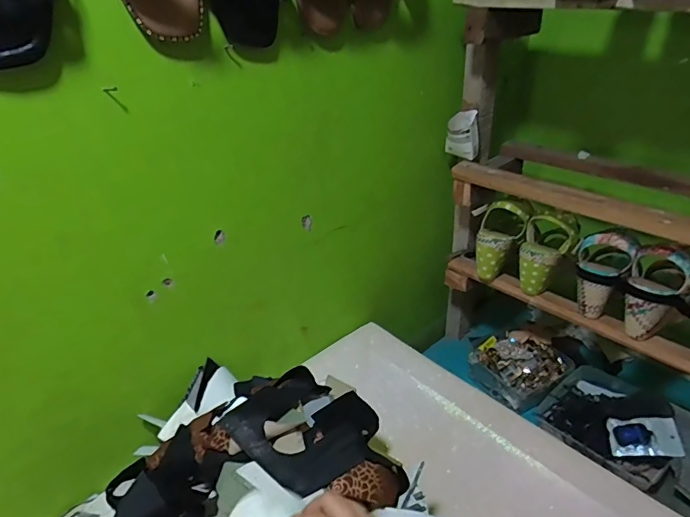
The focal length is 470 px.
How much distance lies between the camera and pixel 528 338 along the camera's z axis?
0.979m

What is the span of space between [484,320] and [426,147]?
1.662 ft

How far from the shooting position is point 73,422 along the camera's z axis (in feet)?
1.941

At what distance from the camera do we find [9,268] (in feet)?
1.557

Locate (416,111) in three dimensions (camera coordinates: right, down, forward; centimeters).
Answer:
(12.5, -25.5, 82.2)

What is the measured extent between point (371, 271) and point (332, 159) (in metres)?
0.258

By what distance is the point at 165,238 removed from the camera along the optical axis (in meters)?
0.587

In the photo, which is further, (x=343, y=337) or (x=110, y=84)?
(x=343, y=337)

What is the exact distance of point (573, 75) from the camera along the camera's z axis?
1.005 m

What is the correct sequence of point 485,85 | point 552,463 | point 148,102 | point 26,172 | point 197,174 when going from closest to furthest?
1. point 26,172
2. point 148,102
3. point 197,174
4. point 552,463
5. point 485,85

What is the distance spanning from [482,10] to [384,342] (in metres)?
0.568

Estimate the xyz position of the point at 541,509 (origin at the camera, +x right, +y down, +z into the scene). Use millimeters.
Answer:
(253, 323, 608)

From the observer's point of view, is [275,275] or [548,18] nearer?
[275,275]

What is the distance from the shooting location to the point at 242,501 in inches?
18.51

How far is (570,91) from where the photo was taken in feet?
3.369

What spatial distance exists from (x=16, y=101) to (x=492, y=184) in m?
0.663

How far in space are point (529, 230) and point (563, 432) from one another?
34.4 cm

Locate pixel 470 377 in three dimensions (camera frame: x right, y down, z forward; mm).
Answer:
(256, 242, 966)

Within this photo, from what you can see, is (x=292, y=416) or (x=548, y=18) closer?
(x=292, y=416)

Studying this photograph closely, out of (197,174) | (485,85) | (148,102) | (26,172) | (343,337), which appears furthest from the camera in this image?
(343,337)

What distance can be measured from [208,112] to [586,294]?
611 mm

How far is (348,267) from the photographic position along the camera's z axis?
0.855 metres

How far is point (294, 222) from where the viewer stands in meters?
0.730
